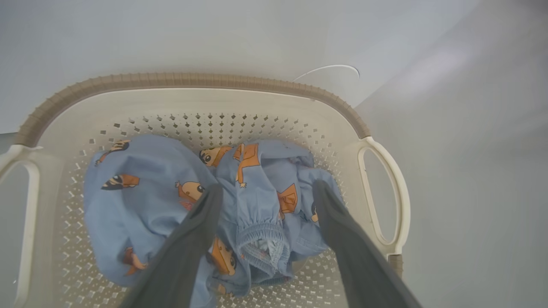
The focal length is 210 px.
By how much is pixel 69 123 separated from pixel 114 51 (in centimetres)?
6.6

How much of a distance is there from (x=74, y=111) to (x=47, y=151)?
0.116 feet

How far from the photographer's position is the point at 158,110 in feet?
0.645

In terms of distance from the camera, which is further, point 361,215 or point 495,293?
point 495,293

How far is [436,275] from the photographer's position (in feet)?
1.137

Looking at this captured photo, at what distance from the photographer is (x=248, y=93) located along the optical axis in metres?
0.205

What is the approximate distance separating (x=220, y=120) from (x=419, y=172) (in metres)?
0.385

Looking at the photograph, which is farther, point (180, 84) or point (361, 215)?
point (361, 215)

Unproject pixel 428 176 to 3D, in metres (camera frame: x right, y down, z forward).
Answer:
(0.302, 0.021, 0.405)

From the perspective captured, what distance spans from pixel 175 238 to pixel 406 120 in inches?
19.39

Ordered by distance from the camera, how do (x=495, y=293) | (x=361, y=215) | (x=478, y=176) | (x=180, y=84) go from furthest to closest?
(x=478, y=176) → (x=495, y=293) → (x=361, y=215) → (x=180, y=84)

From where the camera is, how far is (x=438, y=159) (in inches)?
16.76

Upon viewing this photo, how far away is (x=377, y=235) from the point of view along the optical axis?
0.203 meters

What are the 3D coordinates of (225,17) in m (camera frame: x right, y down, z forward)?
(-0.036, -0.111, 0.154)

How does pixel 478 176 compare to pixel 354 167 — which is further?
pixel 478 176

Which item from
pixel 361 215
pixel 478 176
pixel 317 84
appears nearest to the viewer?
pixel 361 215

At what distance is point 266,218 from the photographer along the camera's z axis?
0.664 feet

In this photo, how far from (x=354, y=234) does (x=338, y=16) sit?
185 mm

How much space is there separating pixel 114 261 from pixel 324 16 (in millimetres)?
260

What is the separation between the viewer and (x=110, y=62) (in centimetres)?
16.6

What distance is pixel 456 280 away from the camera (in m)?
0.355

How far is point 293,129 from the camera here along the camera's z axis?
254mm

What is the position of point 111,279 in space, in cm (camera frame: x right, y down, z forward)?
(-13.4, 9.4, 16.9)
